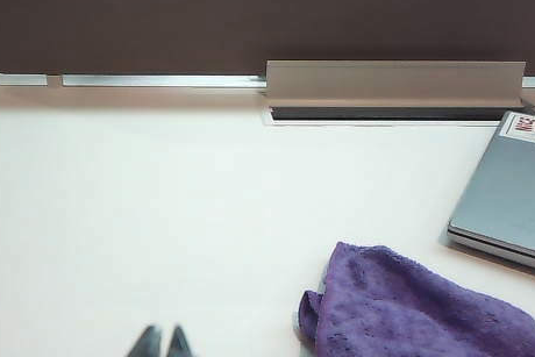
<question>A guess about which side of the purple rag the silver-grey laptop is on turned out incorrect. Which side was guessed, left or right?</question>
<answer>Left</answer>
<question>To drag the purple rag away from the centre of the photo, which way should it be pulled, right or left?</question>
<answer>Right</answer>
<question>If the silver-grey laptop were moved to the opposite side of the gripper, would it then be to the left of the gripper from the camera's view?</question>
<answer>Yes</answer>
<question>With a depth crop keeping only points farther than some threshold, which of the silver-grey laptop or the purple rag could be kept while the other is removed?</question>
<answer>The silver-grey laptop</answer>
